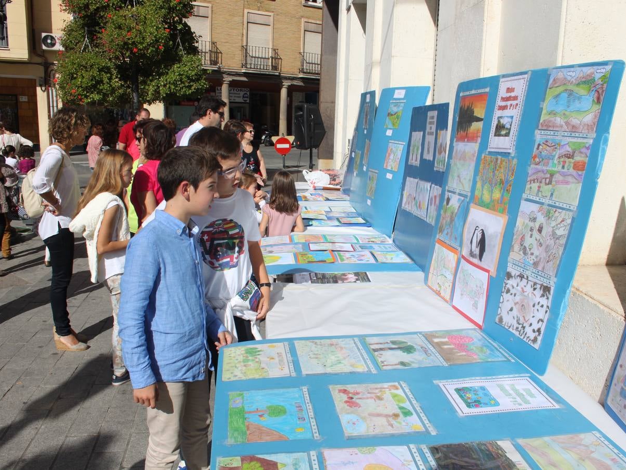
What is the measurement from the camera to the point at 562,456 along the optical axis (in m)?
1.56

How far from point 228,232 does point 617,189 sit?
1.85m

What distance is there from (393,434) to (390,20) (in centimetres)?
610

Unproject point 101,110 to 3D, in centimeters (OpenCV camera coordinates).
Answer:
(-986, -580, 2599)

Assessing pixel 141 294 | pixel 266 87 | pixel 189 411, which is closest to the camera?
pixel 141 294

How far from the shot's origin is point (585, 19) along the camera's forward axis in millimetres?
2551

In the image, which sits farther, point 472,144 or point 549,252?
point 472,144

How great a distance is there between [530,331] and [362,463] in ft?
3.00

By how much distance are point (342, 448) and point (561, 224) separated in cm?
110

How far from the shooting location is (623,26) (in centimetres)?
252

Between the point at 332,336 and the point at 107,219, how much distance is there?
1844mm

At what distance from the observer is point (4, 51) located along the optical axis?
23.1 m

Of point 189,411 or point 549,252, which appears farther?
point 189,411

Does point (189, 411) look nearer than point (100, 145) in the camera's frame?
Yes

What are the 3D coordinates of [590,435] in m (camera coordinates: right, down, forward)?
(0.85, 0.61, 1.67)

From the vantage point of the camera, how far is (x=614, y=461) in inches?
60.8

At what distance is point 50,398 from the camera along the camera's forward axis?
354 cm

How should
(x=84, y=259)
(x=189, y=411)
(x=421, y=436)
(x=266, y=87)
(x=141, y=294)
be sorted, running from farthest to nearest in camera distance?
1. (x=266, y=87)
2. (x=84, y=259)
3. (x=189, y=411)
4. (x=141, y=294)
5. (x=421, y=436)

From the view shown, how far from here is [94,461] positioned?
287 cm

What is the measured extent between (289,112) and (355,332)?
35.2m

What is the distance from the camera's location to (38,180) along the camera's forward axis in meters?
4.01

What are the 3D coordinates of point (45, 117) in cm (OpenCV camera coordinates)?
(-1182, -519, 2466)

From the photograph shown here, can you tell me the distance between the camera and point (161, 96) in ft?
55.1
